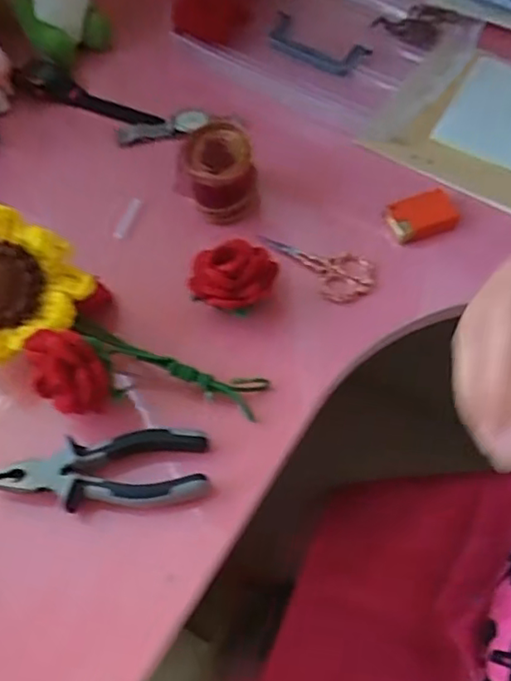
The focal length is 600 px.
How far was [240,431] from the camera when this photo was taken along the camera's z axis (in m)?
0.445

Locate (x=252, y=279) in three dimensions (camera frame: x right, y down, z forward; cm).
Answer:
(0.1, -4.1, 49.3)

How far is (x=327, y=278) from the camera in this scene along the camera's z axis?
0.525m

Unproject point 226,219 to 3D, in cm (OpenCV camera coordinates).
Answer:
(-2.1, -9.7, 56.5)

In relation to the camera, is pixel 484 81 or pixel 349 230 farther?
pixel 349 230

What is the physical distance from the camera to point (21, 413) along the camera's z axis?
0.526m

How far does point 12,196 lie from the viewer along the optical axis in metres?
0.691

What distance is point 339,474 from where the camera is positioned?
29.49 inches

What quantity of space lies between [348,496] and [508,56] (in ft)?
1.582

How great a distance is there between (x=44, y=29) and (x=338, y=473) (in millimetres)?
566

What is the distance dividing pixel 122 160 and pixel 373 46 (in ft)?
0.918

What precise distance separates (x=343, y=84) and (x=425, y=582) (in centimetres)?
51.4

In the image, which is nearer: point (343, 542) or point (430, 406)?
point (343, 542)

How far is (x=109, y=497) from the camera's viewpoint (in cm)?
41.5

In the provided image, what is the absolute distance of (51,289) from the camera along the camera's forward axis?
1.577ft

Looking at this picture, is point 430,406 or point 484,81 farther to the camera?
point 430,406

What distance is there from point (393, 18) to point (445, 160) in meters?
0.199

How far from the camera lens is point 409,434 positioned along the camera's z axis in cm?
75.2

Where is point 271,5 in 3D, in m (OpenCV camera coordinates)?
(0.025, -0.343, 0.736)

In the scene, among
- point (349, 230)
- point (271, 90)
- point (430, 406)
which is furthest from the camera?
point (349, 230)

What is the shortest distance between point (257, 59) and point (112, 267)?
25.8 cm

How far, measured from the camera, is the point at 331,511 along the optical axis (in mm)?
628

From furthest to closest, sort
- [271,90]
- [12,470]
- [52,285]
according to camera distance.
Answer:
[271,90]
[52,285]
[12,470]
